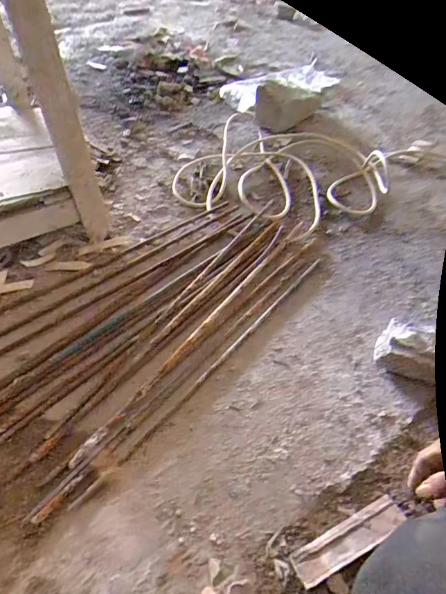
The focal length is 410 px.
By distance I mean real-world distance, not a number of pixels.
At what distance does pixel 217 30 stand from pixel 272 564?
1998mm

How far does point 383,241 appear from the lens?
90.7 cm

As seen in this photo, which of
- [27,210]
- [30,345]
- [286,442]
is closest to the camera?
[286,442]

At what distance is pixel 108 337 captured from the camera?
737mm

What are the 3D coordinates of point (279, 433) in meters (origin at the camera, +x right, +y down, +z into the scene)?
(0.086, 0.206, 0.628)

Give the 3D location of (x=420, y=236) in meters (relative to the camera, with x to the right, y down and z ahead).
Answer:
(0.434, -0.133, 0.910)

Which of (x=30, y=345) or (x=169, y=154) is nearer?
(x=30, y=345)

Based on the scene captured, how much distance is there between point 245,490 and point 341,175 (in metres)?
0.793

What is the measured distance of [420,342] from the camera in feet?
2.136

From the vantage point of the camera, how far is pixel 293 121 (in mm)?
1191

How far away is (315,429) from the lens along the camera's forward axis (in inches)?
24.89

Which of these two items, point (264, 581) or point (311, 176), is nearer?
point (264, 581)

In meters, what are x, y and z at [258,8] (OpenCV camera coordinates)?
(0.168, -1.363, 1.957)

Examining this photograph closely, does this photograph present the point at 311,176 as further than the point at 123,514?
Yes

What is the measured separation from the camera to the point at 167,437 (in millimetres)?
623

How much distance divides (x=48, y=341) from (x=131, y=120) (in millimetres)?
821

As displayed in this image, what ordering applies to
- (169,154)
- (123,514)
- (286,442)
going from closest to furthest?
(123,514) < (286,442) < (169,154)

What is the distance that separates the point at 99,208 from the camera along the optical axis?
957 millimetres

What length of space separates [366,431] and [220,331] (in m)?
0.284

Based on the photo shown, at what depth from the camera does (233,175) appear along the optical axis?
42.15 inches

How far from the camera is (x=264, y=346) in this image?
72.6cm

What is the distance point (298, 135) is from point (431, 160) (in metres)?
0.352

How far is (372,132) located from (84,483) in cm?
115.6
